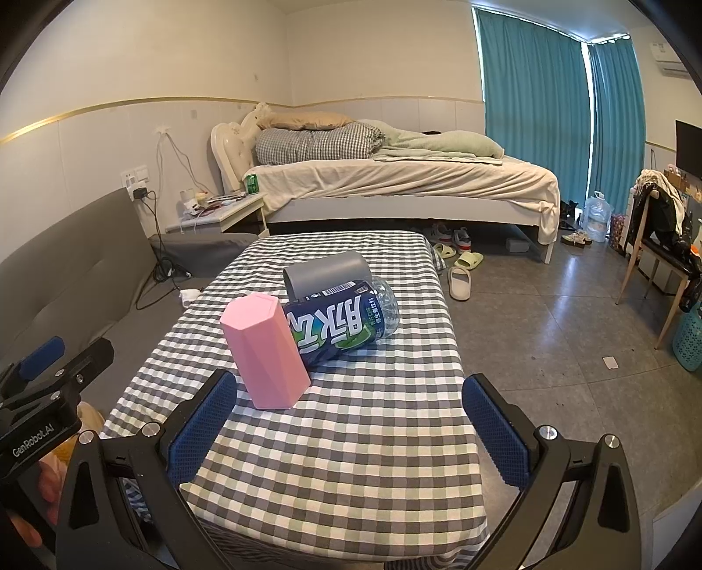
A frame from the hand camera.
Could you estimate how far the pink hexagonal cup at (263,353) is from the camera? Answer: 20.2 centimetres
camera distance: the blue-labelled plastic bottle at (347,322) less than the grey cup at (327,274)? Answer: yes
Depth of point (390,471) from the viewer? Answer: 17.4 centimetres
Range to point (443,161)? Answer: 131.8 centimetres
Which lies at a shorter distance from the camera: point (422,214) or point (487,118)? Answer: point (422,214)
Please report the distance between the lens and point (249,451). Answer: 19.3 centimetres
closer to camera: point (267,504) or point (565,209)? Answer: point (267,504)
